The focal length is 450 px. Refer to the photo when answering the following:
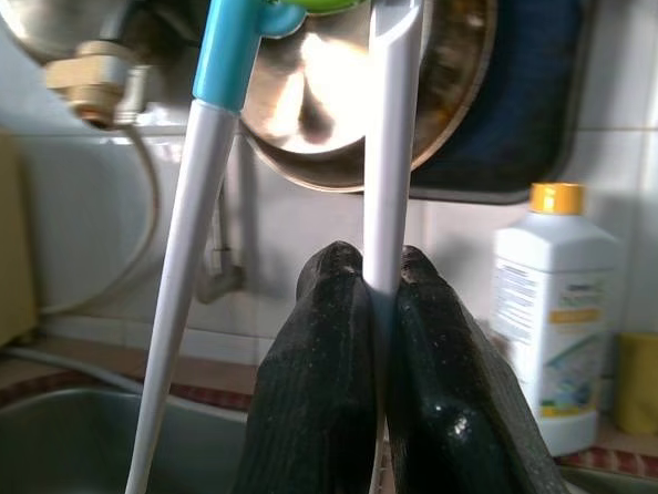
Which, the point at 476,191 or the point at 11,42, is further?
the point at 11,42

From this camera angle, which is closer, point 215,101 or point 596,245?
point 215,101

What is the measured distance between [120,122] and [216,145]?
271mm

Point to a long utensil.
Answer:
(393, 144)

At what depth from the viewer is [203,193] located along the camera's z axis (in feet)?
0.248

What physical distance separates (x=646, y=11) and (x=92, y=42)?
0.438 meters

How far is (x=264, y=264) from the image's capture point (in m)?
0.509

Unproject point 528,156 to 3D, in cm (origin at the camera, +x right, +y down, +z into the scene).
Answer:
(16.9, -7.7, 37.4)

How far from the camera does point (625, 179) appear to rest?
398 mm

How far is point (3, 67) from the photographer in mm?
556

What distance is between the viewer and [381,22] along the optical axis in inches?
2.79

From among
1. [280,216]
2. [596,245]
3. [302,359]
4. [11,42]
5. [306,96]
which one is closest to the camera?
[302,359]

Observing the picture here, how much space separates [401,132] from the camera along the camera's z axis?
7.5 cm

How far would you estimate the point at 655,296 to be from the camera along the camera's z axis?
0.408 meters

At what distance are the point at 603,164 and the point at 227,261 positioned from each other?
38.0 cm

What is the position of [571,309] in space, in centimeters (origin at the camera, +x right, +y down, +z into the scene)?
(18.7, 4.8, 34.4)

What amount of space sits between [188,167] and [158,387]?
0.048 metres

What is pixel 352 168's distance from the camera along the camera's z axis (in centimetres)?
40.4
